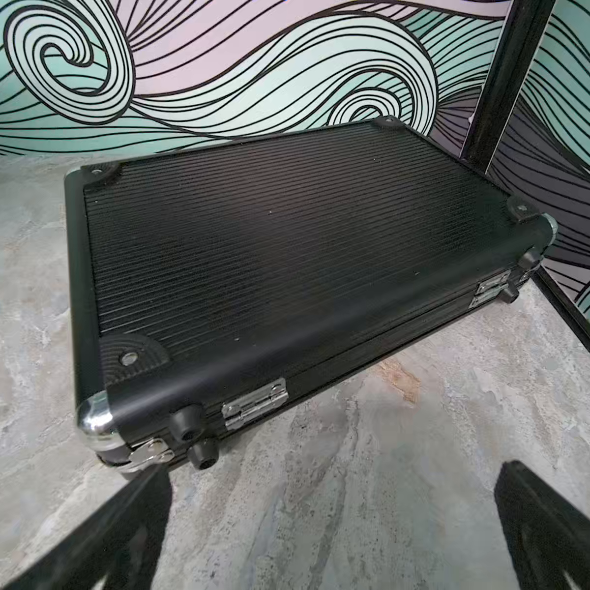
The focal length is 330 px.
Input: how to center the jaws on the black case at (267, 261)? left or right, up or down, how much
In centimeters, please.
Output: left 4 cm, up 2 cm
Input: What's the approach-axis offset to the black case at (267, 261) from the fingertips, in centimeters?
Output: 12 cm
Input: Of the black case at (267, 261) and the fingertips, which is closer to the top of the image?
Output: the black case at (267, 261)
